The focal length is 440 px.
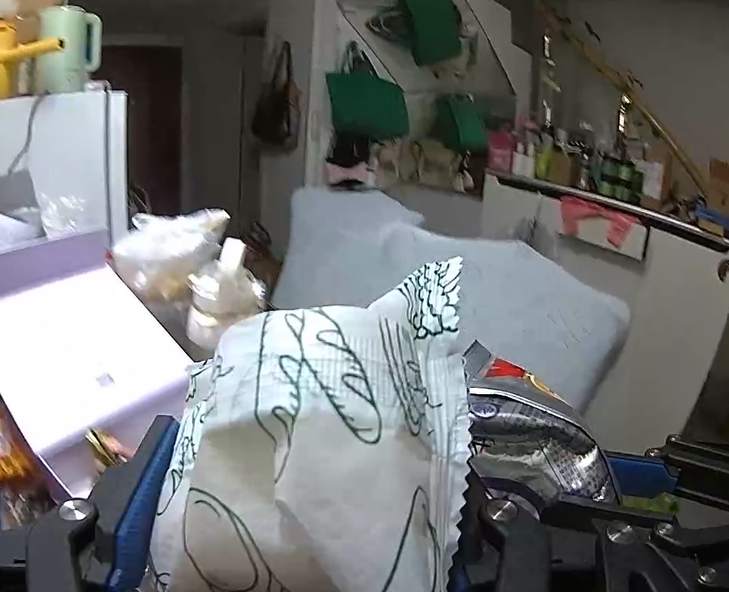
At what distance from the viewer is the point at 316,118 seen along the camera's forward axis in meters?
2.026

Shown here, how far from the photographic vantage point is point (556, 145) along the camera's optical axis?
1728 mm

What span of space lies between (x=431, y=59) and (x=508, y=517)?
258.3 cm

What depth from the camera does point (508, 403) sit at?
0.153 metres

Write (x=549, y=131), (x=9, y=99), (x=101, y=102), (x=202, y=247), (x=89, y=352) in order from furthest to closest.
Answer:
(x=549, y=131)
(x=101, y=102)
(x=9, y=99)
(x=202, y=247)
(x=89, y=352)

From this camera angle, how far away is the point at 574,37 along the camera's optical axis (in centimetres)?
167.2

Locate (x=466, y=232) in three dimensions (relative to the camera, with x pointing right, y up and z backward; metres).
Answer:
(0.603, 0.370, -2.476)

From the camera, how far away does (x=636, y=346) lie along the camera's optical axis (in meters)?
1.416

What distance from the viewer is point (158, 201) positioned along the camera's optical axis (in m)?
3.621

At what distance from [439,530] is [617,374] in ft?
5.700

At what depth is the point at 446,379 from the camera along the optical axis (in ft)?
0.299

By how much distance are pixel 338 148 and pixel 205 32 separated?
2240 mm

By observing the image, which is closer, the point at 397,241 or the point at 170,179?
the point at 397,241

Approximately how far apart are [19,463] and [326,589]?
412mm

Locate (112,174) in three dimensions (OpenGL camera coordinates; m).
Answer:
(-0.634, 0.323, -0.950)

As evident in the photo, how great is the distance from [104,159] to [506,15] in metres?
1.821

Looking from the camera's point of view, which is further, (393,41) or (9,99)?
(393,41)

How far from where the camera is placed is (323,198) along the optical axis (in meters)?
1.141

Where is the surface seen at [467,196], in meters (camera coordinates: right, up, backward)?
(0.636, 0.595, -2.526)

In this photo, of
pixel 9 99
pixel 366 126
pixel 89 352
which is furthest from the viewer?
pixel 366 126

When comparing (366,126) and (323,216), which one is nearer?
(323,216)

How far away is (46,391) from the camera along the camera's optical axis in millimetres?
342

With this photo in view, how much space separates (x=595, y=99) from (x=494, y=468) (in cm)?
213.2
